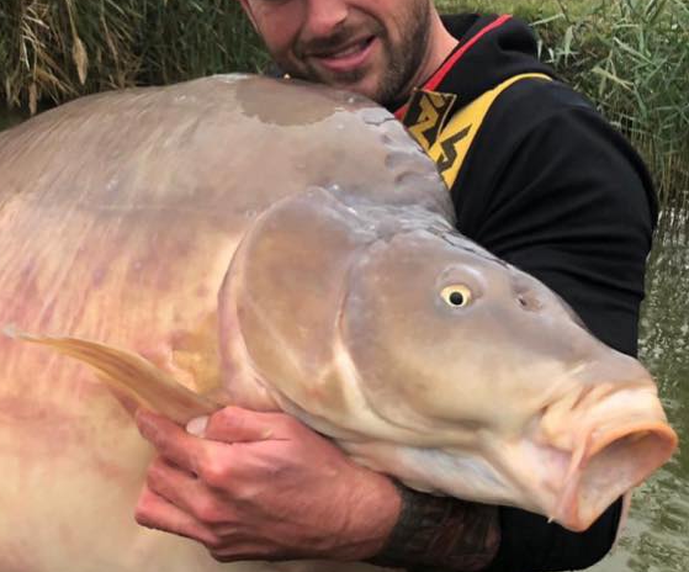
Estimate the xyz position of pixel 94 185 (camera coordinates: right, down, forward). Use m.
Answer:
(-0.33, -0.13, 1.48)

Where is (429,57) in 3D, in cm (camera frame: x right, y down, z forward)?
(14, -38, 189)

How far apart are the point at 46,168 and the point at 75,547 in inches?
21.7

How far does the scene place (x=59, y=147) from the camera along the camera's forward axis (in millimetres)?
1586

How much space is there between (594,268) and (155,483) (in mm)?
630

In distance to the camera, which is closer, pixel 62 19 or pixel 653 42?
pixel 653 42

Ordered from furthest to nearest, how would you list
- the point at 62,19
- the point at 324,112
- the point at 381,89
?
the point at 62,19 > the point at 381,89 > the point at 324,112

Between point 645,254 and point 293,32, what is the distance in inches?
26.0

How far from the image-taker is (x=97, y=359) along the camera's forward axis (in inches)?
46.1

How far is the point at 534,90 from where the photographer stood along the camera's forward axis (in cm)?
165

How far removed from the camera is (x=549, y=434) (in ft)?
3.41

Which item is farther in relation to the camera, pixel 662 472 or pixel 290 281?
pixel 662 472

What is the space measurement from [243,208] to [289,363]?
0.22 meters

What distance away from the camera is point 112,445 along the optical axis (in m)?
1.32

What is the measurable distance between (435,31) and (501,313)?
918 mm

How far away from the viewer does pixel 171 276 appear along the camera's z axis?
131 cm

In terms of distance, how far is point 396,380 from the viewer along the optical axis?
3.66ft

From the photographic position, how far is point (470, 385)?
1.08m

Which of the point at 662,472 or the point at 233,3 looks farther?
the point at 233,3

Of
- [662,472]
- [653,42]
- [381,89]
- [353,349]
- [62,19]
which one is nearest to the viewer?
[353,349]

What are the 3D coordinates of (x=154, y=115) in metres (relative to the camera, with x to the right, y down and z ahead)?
(-0.25, -0.23, 1.50)

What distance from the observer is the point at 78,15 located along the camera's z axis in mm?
8371

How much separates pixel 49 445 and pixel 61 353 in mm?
114
